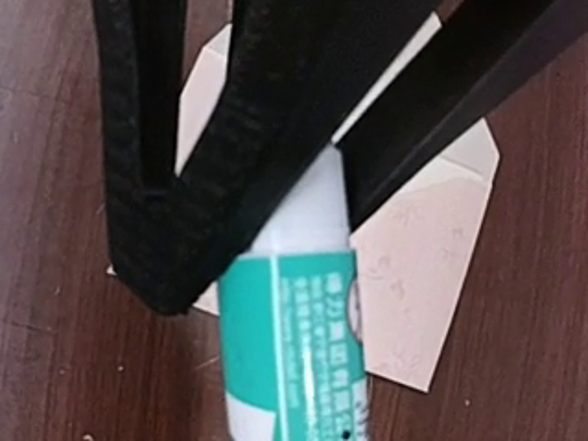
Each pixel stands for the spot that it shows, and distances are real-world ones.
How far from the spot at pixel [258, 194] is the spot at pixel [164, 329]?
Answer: 21.0 cm
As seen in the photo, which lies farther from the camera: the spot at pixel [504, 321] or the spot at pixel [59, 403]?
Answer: the spot at pixel [504, 321]
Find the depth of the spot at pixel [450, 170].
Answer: 30.9 cm
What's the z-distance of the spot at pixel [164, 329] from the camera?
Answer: 26.7 cm
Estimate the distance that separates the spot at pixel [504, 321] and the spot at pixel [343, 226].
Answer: 25.8 cm
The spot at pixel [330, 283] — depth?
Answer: 7.7 cm
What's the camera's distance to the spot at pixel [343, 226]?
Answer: 8.1 cm
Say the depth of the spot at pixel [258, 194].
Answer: 7.0 cm
